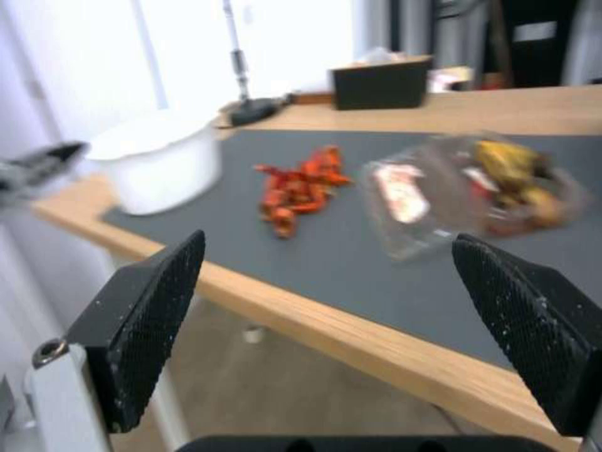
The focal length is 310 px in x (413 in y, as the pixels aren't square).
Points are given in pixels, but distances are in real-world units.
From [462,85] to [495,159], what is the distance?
2.994 feet

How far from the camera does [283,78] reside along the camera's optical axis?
3.251 ft

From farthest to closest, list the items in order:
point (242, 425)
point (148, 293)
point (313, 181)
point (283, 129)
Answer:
point (242, 425) > point (283, 129) > point (313, 181) > point (148, 293)

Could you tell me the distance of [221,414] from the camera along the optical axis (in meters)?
1.220

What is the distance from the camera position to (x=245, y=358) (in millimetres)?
1388

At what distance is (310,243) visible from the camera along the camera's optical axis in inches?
14.98

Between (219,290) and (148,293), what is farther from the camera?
(219,290)

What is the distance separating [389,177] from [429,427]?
0.897m

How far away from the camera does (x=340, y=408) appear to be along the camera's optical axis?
45.36 inches

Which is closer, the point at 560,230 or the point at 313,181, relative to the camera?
the point at 560,230

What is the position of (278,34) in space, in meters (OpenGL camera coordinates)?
(-0.075, 0.447, -0.941)

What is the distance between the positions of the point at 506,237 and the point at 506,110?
370 mm

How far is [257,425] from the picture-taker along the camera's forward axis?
1.160 metres

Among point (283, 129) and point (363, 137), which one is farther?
point (283, 129)

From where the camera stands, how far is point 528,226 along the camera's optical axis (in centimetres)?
32.1

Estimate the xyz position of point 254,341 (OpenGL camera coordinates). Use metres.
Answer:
(-0.226, -0.410, -1.449)

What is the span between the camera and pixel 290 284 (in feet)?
1.100

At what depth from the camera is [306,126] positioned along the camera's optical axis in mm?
744

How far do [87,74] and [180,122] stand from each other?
2.354 ft

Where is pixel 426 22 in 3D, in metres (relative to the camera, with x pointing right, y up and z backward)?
(0.515, 0.634, -1.252)

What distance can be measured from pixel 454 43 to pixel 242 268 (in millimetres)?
1664

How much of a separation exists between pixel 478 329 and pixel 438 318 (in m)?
0.031

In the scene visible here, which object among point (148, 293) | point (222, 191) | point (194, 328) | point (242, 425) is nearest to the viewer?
point (148, 293)
